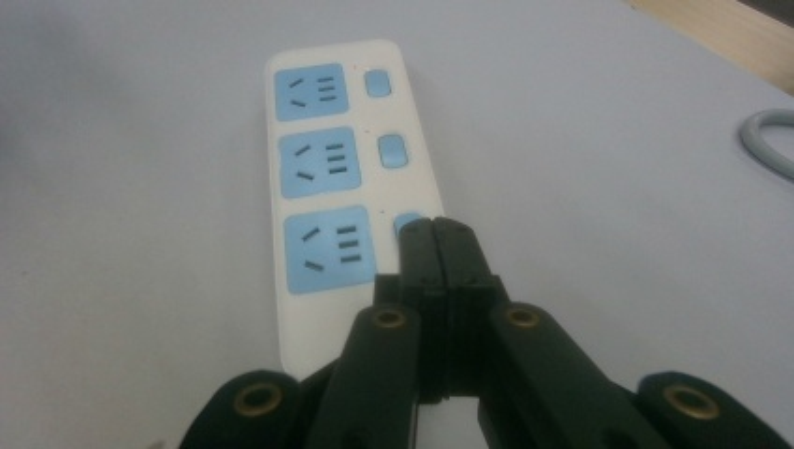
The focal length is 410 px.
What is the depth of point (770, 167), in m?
0.214
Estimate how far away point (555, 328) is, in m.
0.070
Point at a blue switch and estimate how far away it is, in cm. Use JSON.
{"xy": [390, 143], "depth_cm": 18.4}
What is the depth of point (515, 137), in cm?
22.2
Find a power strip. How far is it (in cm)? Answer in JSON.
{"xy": [354, 188], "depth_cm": 17.3}
